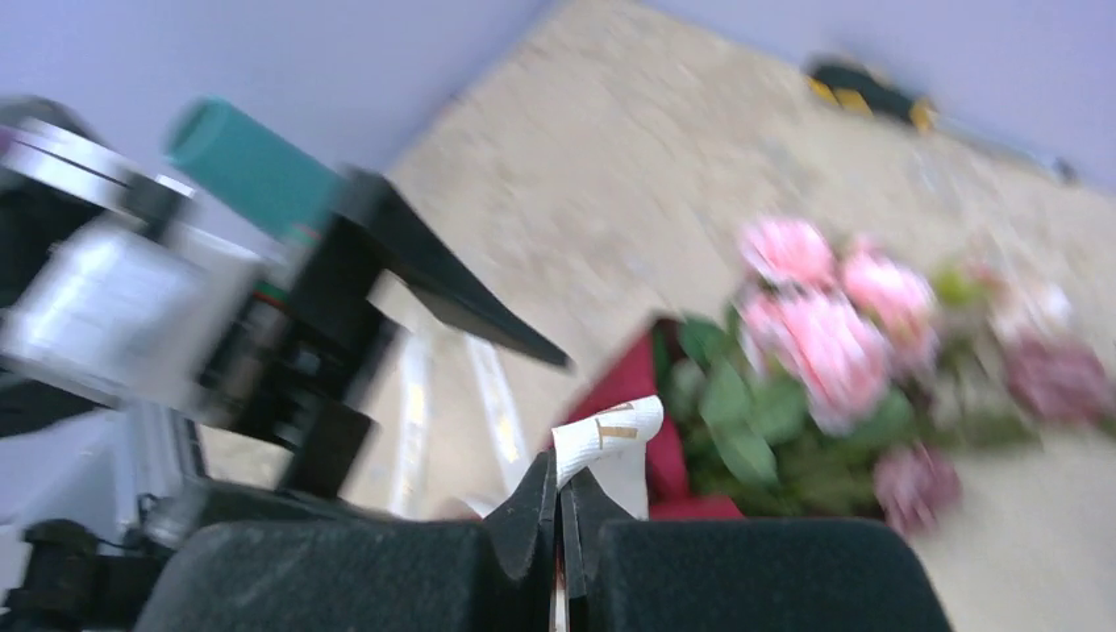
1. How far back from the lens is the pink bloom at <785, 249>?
Depth: 35.7 cm.
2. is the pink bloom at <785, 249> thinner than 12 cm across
yep
